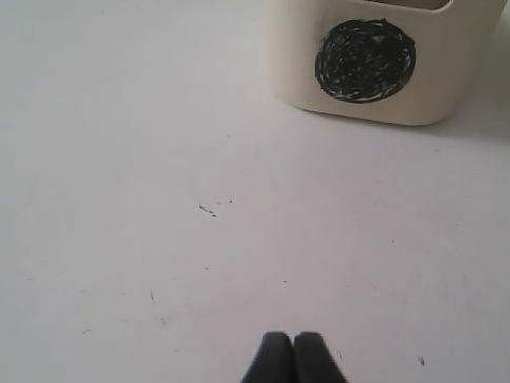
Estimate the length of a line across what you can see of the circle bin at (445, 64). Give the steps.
Physical size ≈ 14.7 cm
Edge pixels: (268, 63), (477, 63)
Size in pixels = 477 − 268 = 209 px
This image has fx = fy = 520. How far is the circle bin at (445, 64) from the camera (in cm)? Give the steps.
Depth = focal length × physical size ÷ size in pixels = 520 × 14.7 ÷ 209 = 36.6 cm
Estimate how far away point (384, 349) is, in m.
0.26
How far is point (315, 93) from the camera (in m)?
0.38
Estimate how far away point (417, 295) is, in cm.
28.4
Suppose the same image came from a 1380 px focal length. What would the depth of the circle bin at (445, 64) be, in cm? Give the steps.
Depth = focal length × physical size ÷ size in pixels = 1380 × 14.7 ÷ 209 = 97.1 cm
